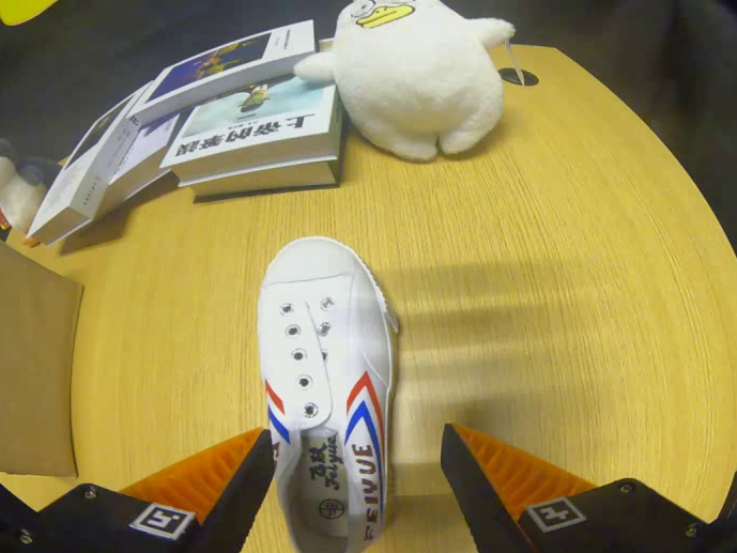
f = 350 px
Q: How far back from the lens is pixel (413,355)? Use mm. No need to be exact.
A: 233 mm
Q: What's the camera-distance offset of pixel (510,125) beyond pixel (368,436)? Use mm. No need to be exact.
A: 160 mm
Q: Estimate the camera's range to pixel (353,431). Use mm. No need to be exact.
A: 164 mm
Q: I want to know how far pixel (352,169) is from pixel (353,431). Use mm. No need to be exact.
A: 260 mm
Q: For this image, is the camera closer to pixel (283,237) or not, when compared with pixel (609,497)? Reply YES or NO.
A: NO
